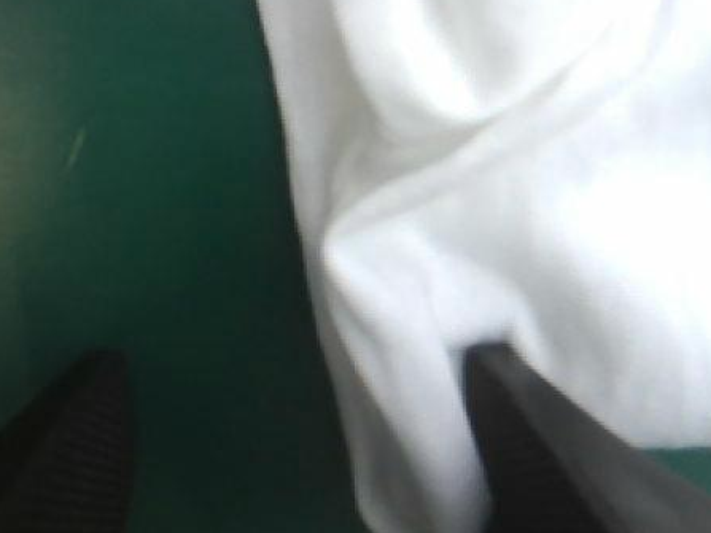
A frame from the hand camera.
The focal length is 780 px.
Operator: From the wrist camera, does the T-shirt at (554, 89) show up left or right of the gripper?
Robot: right
